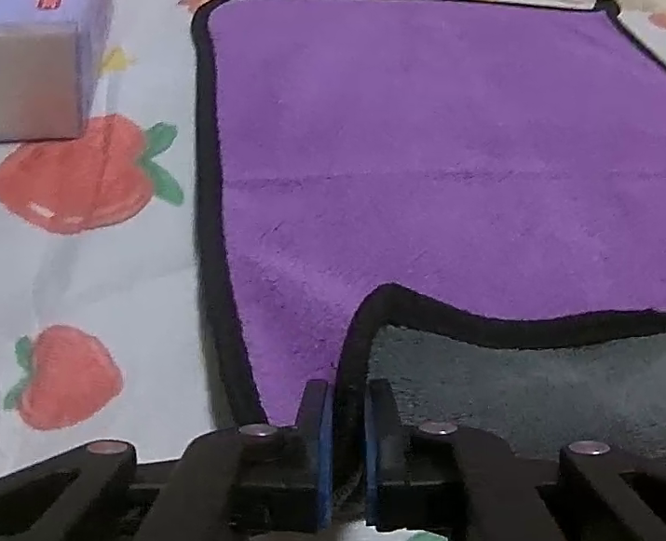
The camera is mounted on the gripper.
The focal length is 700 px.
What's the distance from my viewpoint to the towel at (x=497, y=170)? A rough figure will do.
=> 11 inches
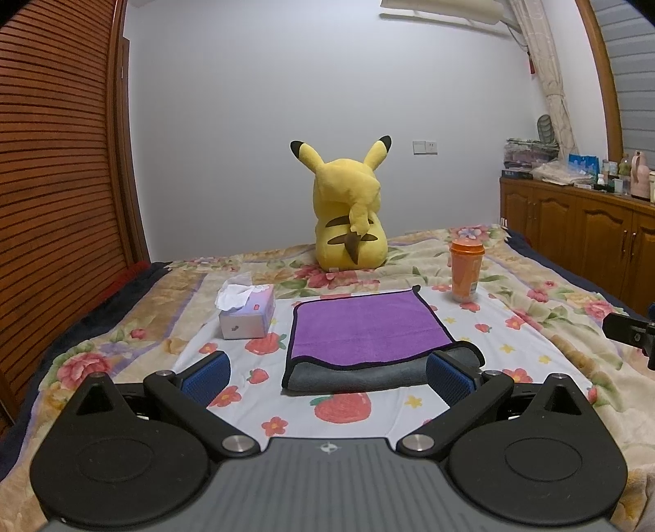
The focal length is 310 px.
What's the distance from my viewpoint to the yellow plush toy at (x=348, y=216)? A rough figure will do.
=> 36 inches
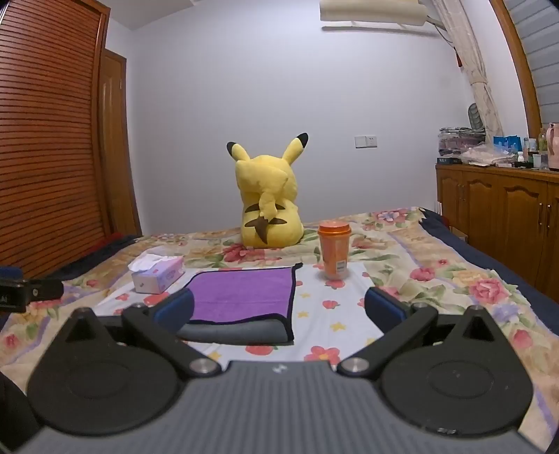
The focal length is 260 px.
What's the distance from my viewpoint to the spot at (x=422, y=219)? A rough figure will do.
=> 41 inches
